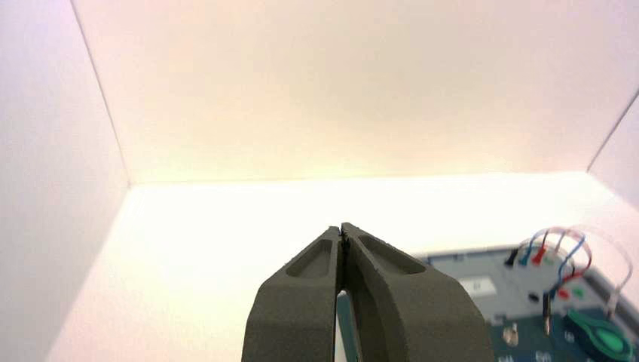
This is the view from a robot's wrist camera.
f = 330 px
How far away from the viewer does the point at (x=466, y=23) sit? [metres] 0.583 metres
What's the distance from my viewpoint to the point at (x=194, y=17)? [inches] 20.5 inches
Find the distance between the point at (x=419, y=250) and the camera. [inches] 23.5 inches
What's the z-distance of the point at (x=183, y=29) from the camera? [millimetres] 528 millimetres
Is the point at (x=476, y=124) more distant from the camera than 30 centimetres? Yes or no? yes
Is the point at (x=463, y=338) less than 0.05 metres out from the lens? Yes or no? no
